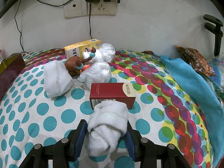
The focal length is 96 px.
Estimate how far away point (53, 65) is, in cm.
12.9
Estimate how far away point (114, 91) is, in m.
0.12
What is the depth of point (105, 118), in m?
0.08
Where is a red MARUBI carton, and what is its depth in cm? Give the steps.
Location: (112, 93)
Opposite edges: (89, 96), (135, 96)
Size in pixels = 135 - 89 = 46 px
True size: about 5.9 cm
Distance = focal length * true size / size in pixels = 96 * 5.9 / 46 = 12.3 cm
